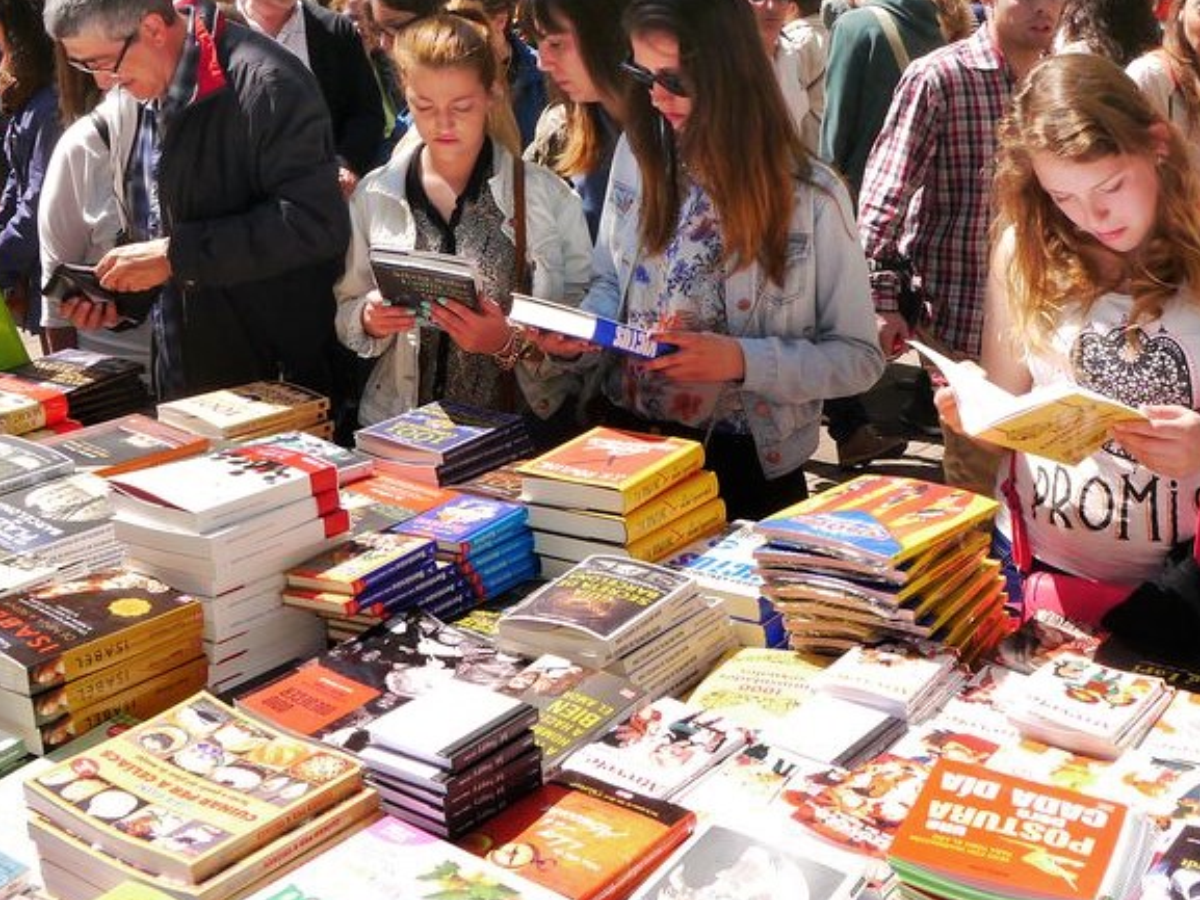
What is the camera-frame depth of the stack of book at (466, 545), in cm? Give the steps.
Edge pixels: (393, 528), (537, 574)
Actual size parallel to the image plane ≈ 25.3 cm
Size in the image = sqrt((537 - 393)^2 + (574 - 528)^2) = 151 px
Focal length ≈ 1630 px
Distance = focal length * actual size / size in the image = 1630 * 25.3 / 151 = 273.1 cm
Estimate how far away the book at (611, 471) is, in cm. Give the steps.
Edge pixels: (517, 472), (703, 451)
Actual size parallel to the image plane ≈ 31.9 cm
Size in the image = sqrt((703 - 517)^2 + (472 - 451)^2) = 187 px
Distance = focal length * actual size / size in the image = 1630 * 31.9 / 187 = 278.1 cm
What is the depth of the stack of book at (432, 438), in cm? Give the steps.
Edge pixels: (359, 430), (525, 456)
Actual size parallel to the image plane ≈ 33.2 cm
Size in the image = sqrt((525 - 359)^2 + (456 - 430)^2) = 168 px
Distance = focal length * actual size / size in the image = 1630 * 33.2 / 168 = 322.1 cm
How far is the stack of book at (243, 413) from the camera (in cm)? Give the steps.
Edge pixels: (158, 420), (330, 406)
Actual size parallel to the image plane ≈ 35.5 cm
Size in the image = sqrt((330 - 158)^2 + (420 - 406)^2) = 173 px
Distance = focal length * actual size / size in the image = 1630 * 35.5 / 173 = 334.5 cm
